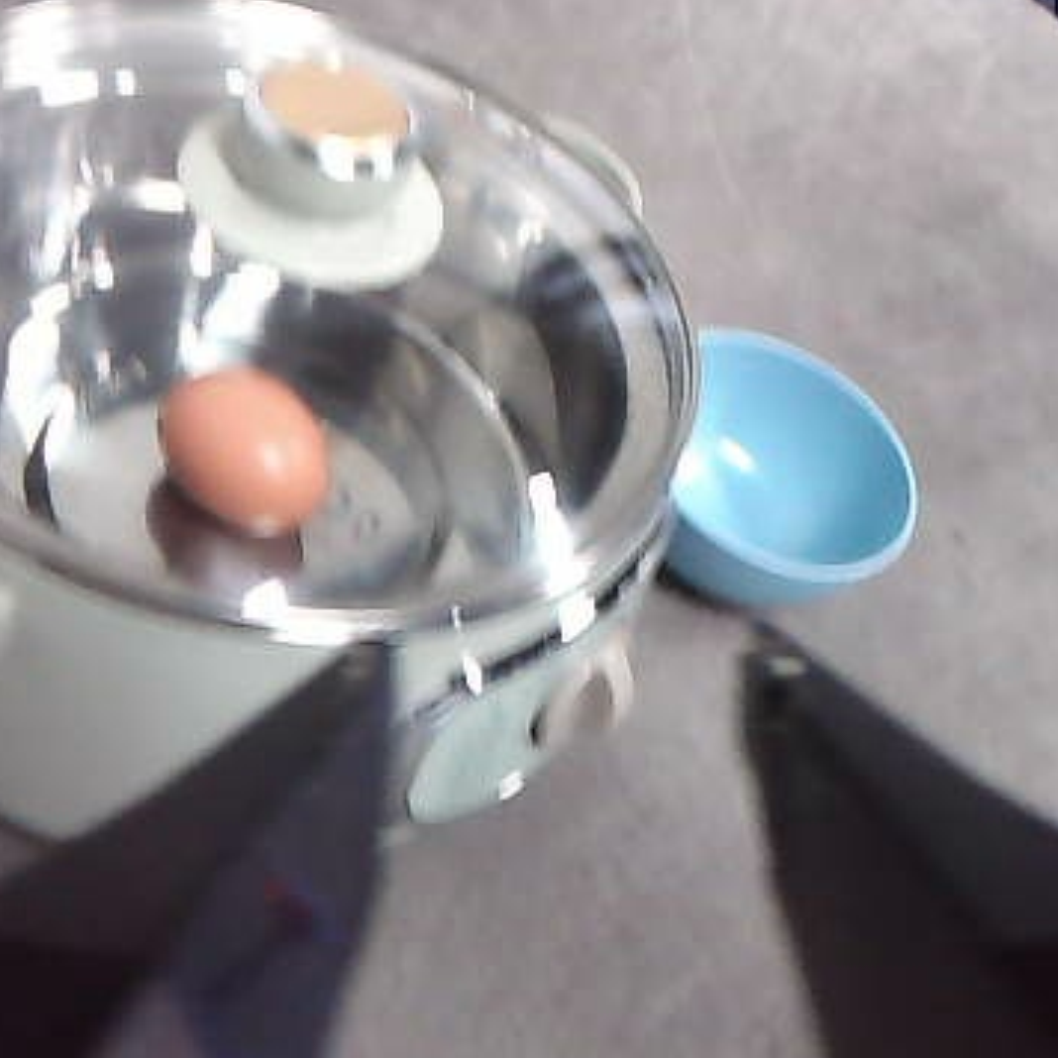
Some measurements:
**need width of the egg
Use a full sentence.**
Measured across, the egg comes to 2.3 inches.

**What's the range from the camera to the egg? Use a full sentence.**
The estimated depth of the egg from the camera is 16.8 inches.

**distance camera the lid
Use a full sentence.**
In this image, the depth of the lid is roughly 17.4 inches.

